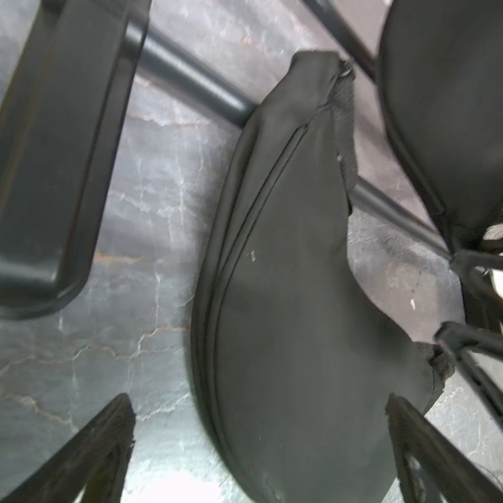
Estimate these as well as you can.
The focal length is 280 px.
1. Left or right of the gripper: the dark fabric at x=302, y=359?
right
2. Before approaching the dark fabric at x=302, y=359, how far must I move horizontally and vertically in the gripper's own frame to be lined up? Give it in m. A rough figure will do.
right 0.02, down 0.04
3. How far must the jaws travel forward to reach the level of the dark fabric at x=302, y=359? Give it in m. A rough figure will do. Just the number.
0.06
